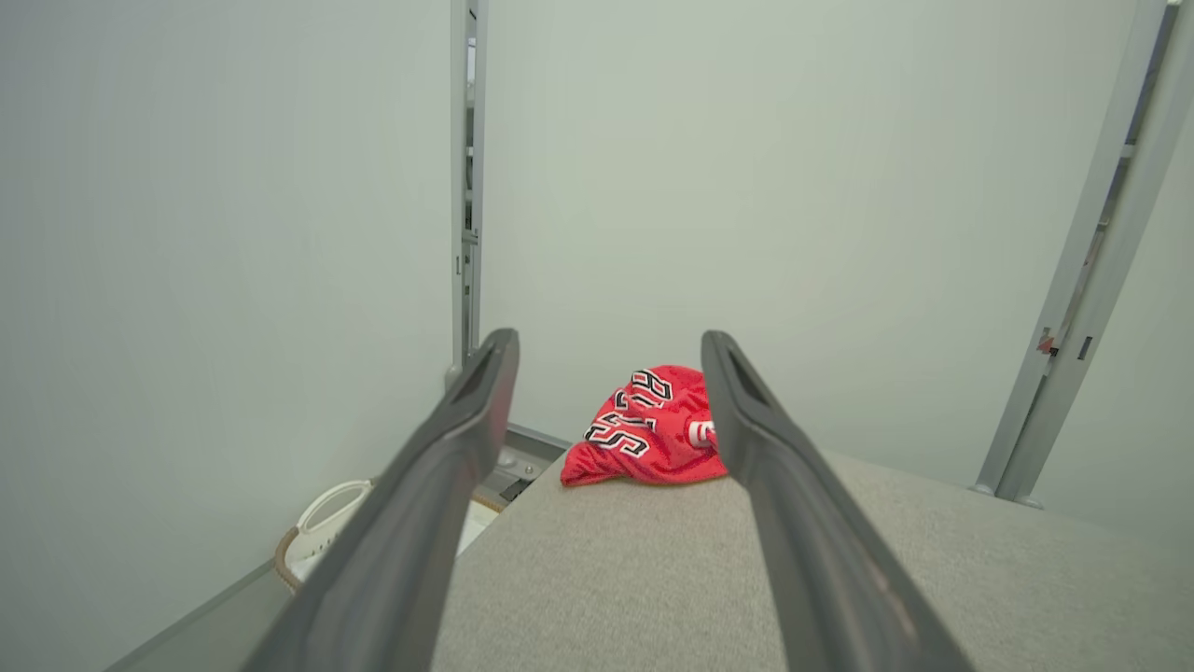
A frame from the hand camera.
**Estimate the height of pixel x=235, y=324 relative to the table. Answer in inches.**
3.8

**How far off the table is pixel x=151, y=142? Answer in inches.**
11.6

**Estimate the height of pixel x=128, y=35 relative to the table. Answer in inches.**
15.3

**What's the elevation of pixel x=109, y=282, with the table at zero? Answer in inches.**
6.6

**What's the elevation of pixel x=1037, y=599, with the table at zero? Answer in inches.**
0.0

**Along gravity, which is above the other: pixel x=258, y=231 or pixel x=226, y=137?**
pixel x=226, y=137

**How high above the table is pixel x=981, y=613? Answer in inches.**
0.0

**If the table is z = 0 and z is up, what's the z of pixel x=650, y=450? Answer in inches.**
1.2

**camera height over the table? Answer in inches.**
10.7

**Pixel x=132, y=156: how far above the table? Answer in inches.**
11.1

